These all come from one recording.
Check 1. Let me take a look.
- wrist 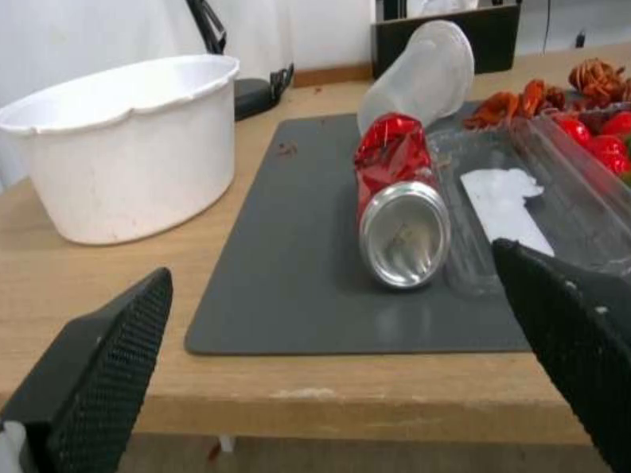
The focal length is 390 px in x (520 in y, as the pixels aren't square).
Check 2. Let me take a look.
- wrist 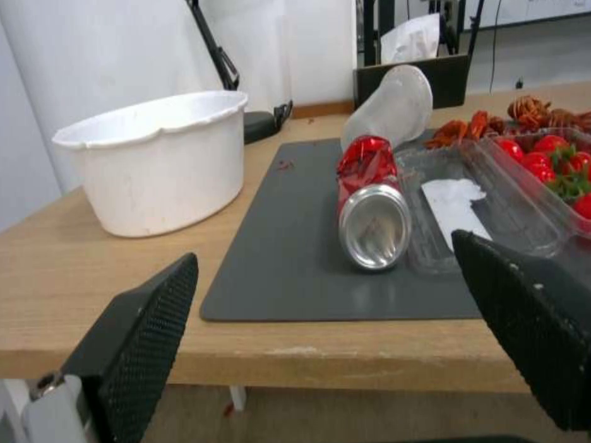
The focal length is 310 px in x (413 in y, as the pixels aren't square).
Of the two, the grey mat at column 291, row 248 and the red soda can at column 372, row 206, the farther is the grey mat.
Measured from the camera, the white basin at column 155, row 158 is 31 centimeters away.
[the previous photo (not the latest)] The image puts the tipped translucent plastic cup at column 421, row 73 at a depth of 44 centimeters.
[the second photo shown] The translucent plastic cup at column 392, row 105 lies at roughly 44 centimeters from the camera.
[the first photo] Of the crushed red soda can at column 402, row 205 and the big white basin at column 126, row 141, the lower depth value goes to the crushed red soda can.
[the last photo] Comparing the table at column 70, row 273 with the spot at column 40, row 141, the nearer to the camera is the table at column 70, row 273.
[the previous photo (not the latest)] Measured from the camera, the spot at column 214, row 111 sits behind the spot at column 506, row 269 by 24 centimeters.
